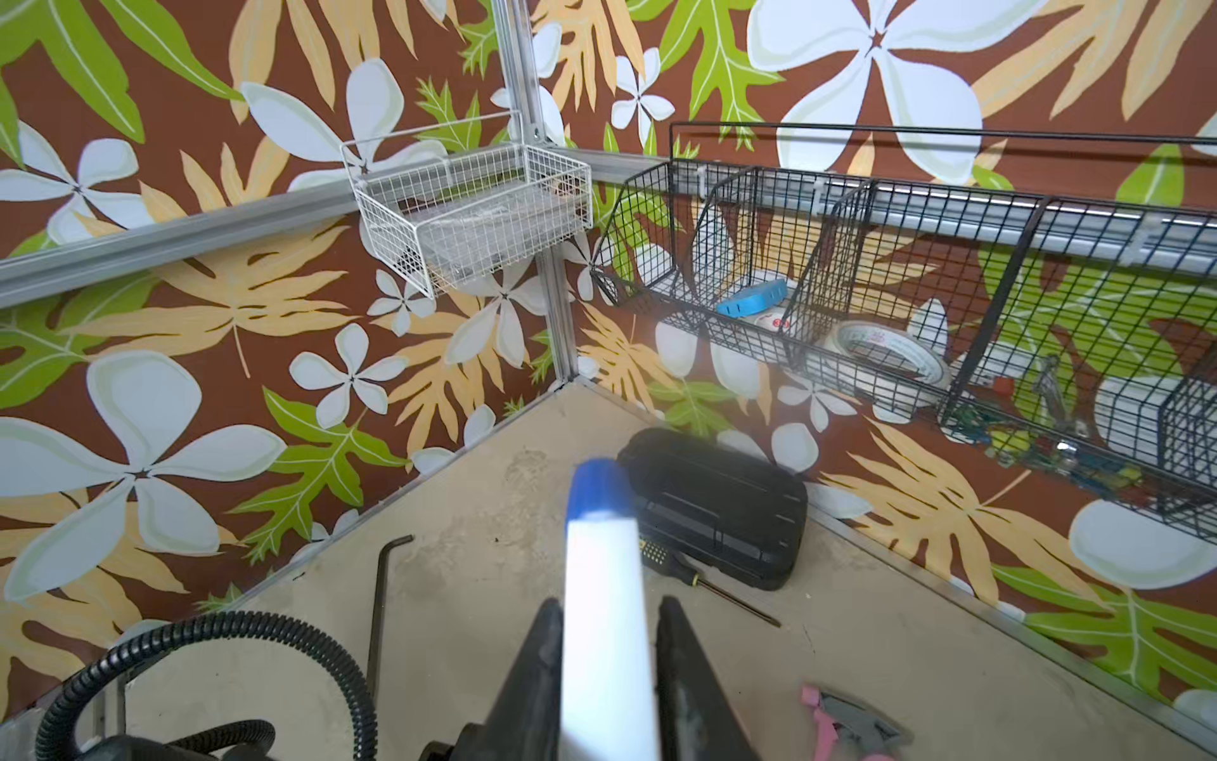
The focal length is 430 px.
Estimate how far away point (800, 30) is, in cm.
37.9
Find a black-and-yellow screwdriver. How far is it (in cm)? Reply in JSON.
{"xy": [665, 561], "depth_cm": 52.3}
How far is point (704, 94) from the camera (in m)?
0.464
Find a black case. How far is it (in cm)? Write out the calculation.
Pixel: (720, 503)
Edge pixels: (617, 458), (800, 543)
Apparent span = √((800 - 617)² + (543 - 458)²) = 202 px
Actual span ≈ 24.4 cm
Distance = focal length × actual span / apparent span = 430 × 24.4 / 202 = 51.9 cm
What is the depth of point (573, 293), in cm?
81.0
